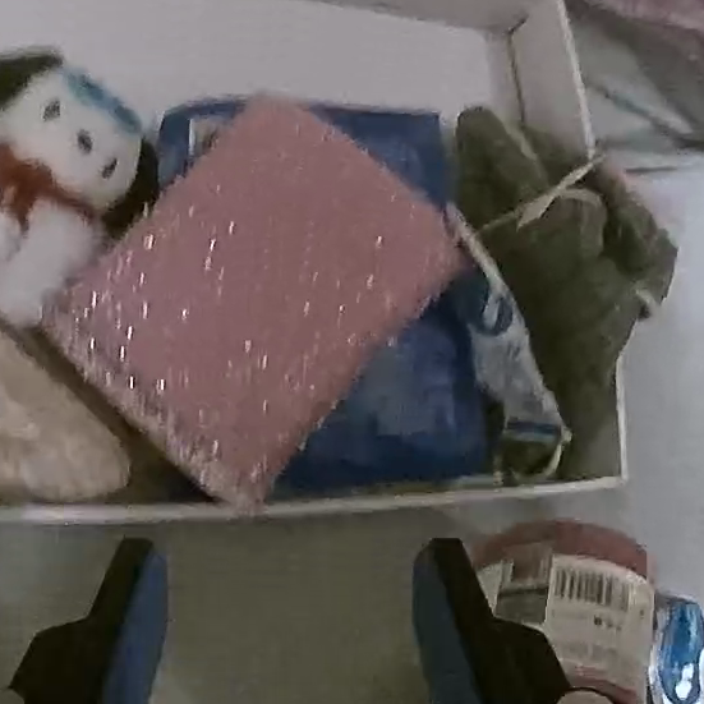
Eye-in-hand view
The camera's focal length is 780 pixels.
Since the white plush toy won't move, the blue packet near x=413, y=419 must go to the left in the image to meet it.
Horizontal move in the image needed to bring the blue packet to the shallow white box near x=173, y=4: left.
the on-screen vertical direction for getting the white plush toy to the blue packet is down
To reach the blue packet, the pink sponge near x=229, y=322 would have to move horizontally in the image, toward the right.
